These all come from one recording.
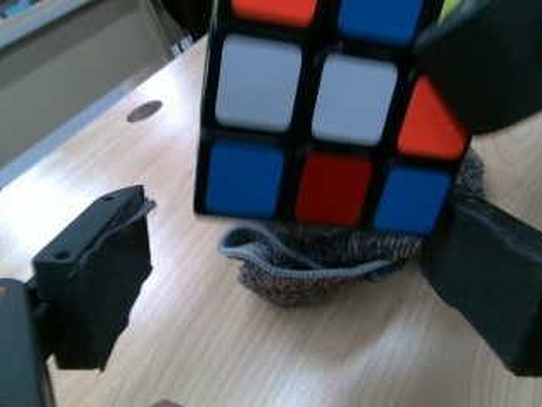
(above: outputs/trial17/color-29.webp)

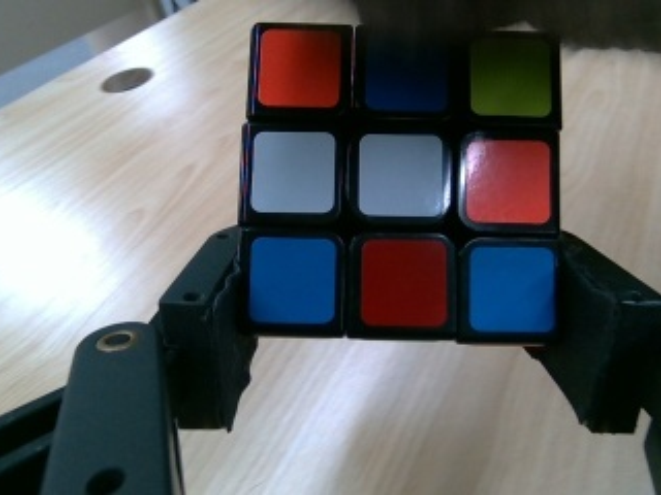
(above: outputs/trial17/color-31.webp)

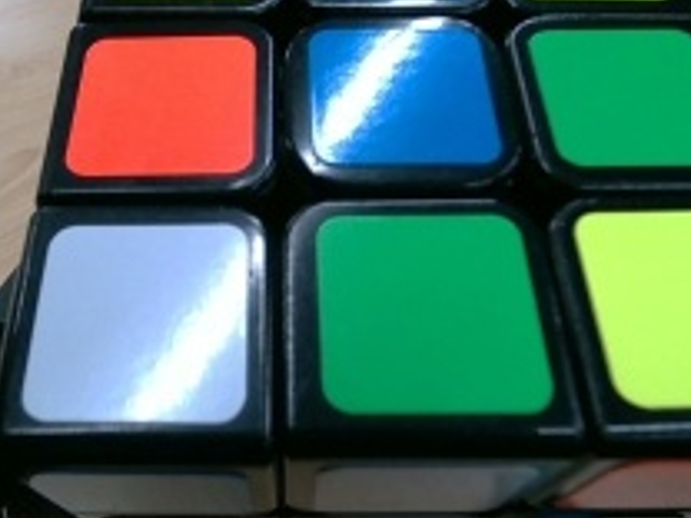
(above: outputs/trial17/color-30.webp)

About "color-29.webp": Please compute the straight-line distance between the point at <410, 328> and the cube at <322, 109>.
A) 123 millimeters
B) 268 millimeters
A
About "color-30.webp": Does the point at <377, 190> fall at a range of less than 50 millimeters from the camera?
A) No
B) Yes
A
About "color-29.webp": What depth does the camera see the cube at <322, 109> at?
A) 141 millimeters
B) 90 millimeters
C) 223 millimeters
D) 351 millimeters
B
